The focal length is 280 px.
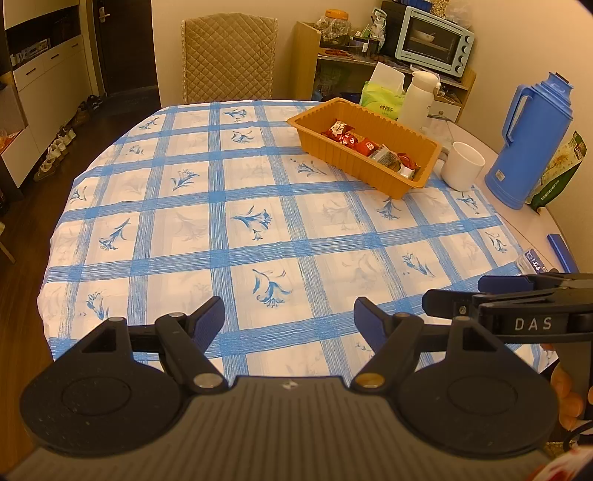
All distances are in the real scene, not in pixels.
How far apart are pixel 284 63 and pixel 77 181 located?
4.098 ft

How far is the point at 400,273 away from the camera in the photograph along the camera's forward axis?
1.202 ft

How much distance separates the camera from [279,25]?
43.84 inches

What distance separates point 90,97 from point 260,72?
235.6cm

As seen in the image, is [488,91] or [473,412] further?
[488,91]

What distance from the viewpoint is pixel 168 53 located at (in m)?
1.106

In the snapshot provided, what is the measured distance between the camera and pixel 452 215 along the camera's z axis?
0.462m

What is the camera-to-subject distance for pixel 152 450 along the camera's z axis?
3.5 cm

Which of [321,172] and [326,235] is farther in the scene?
[321,172]

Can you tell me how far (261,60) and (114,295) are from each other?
1180mm

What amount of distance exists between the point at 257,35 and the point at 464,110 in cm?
115.1

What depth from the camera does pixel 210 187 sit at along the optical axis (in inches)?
17.45

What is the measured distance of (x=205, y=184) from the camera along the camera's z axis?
0.447 metres

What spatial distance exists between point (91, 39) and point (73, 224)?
3.001 metres

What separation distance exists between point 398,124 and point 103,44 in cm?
324.2

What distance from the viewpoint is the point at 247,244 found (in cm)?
37.5

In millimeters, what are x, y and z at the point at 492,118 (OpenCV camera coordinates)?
(1020, -579, 1017)

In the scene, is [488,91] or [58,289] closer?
[58,289]

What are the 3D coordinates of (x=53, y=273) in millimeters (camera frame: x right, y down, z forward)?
(-358, 61, 301)

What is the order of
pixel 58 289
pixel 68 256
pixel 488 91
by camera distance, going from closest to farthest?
pixel 58 289 → pixel 68 256 → pixel 488 91

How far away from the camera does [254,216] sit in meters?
0.410

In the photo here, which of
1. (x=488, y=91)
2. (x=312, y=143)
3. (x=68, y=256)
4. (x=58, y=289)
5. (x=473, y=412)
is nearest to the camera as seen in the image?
(x=473, y=412)

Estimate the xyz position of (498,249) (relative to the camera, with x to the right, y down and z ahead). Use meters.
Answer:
(0.400, 0.030, 0.418)
